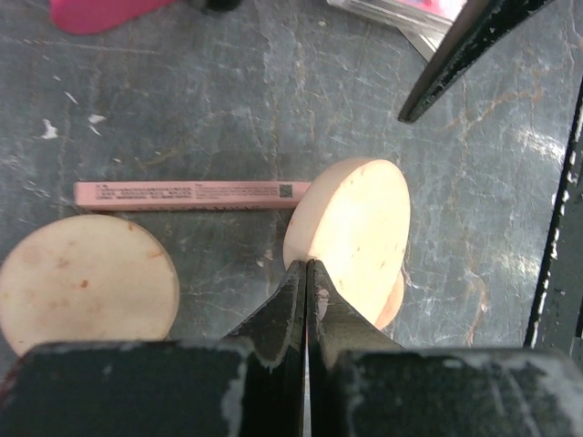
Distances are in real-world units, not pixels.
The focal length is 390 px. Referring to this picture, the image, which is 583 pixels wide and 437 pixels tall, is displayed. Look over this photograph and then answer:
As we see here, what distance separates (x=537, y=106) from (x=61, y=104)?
0.341m

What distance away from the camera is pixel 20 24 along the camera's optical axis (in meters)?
0.228

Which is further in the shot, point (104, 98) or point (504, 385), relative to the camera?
point (104, 98)

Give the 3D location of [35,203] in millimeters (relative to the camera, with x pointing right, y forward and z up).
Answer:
(-141, 224, 8)

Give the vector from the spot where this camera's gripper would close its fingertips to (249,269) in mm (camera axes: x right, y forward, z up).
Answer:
(-32, 98, -12)

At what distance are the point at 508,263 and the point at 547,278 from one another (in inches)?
1.54

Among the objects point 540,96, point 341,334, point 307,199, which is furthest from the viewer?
point 540,96

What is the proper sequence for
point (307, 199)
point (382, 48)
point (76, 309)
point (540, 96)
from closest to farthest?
point (307, 199)
point (76, 309)
point (382, 48)
point (540, 96)

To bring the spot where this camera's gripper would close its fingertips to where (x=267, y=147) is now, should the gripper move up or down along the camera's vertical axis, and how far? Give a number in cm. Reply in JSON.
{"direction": "up", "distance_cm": 6.5}

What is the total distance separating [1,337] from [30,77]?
0.143 metres

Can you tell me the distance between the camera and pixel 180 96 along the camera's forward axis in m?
0.245

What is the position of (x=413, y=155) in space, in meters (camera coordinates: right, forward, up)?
(0.088, 0.279, 0.045)

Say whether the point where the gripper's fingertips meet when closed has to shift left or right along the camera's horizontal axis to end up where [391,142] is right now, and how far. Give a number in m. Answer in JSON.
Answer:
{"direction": "right", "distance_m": 0.065}

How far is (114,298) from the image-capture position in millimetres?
217

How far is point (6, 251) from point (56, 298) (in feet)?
0.131

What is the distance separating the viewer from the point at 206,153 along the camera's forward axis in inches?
9.69

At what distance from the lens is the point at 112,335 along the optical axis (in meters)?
0.215

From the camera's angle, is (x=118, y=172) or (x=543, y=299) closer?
(x=118, y=172)

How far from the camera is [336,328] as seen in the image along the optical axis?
0.083 meters

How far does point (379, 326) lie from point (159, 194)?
0.512 ft

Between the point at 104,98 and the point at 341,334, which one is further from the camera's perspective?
the point at 104,98

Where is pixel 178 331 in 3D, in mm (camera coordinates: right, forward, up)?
(-66, 236, -67)

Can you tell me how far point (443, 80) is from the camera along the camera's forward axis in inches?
4.78

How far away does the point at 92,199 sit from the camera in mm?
211

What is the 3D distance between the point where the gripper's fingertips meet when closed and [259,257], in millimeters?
104

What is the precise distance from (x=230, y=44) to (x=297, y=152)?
8.1 cm

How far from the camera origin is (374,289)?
7.13 inches
